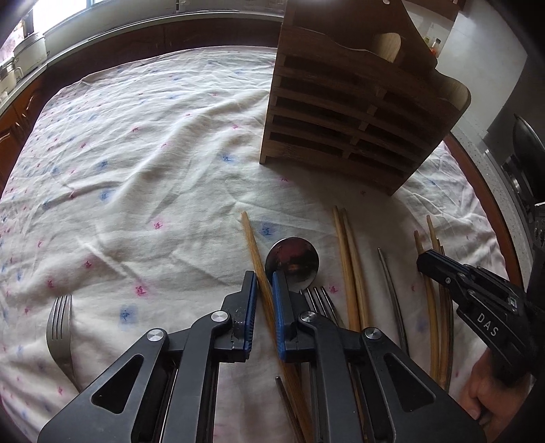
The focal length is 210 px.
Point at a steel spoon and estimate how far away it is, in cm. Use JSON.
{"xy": [293, 261], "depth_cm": 12.3}
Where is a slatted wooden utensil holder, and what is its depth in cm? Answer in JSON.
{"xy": [341, 119], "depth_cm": 12.8}
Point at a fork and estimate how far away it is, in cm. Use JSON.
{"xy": [326, 304], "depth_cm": 12.5}
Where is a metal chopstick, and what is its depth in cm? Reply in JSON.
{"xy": [387, 275], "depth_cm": 14.0}
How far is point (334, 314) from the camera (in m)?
0.121
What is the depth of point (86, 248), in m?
0.113
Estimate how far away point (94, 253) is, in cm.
11.3
